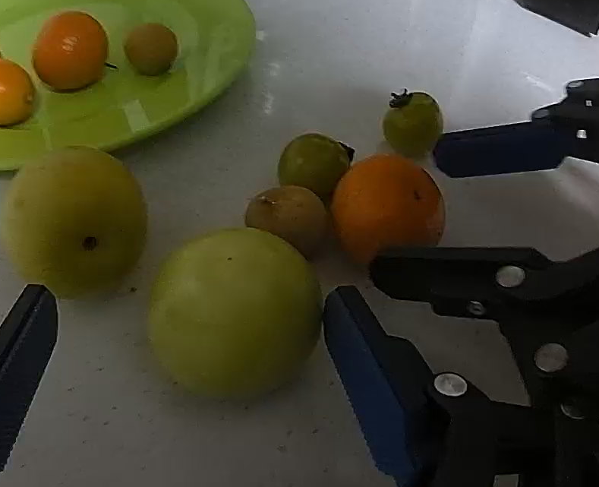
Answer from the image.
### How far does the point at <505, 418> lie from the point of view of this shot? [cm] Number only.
7.8

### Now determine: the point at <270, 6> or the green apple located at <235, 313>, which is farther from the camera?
point at <270, 6>

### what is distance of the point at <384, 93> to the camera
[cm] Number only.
24.4

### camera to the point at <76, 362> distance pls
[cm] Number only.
13.6

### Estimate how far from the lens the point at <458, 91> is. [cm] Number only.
25.6

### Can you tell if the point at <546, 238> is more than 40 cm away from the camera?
No

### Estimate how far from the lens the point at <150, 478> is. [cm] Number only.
11.9

